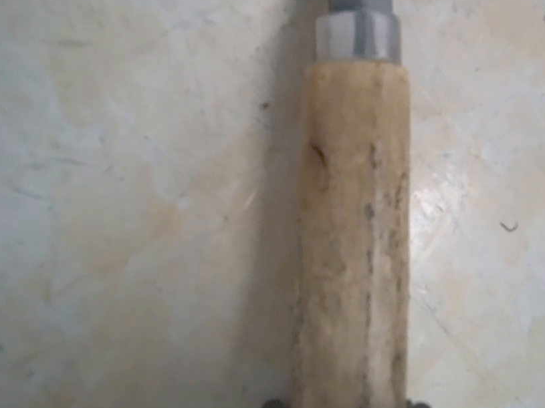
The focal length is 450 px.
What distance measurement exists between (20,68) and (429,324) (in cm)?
9.5

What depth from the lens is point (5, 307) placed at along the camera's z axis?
0.084 metres

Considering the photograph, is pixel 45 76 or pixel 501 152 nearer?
pixel 45 76

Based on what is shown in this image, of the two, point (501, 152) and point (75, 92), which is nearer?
point (75, 92)

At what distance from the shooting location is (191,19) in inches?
3.24

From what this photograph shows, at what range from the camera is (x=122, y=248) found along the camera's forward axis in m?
0.086

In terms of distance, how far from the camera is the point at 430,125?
97 mm

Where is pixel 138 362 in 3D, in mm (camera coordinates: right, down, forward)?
(-24, 27, 90)

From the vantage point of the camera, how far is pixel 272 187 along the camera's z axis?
0.090 metres

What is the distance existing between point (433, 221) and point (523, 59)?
0.044 m

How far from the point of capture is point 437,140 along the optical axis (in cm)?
9.8

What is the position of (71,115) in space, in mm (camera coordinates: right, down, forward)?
(-34, -14, 81)

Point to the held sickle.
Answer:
(353, 225)

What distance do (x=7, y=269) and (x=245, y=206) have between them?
4.0 centimetres

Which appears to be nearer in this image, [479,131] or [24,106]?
[24,106]

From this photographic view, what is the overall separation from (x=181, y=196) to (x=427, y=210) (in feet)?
0.177

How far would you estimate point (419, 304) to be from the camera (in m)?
0.103

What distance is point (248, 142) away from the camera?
0.288 ft
